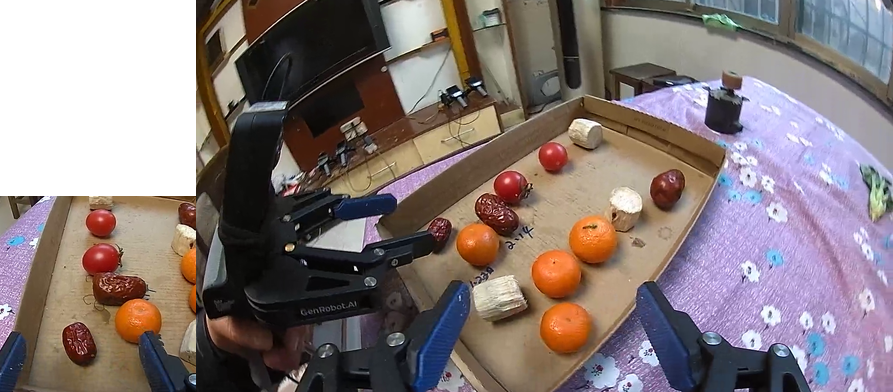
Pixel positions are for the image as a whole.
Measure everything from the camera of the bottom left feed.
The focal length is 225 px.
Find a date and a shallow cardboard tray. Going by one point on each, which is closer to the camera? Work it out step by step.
Date: at (79, 343), depth: about 14.8 cm
Shallow cardboard tray: at (147, 226), depth: about 26.5 cm
Compare the depths: 14.8 < 26.5
Closer to the camera: date
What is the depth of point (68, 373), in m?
0.152
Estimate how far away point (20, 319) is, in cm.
14.5
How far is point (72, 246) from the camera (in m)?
0.241
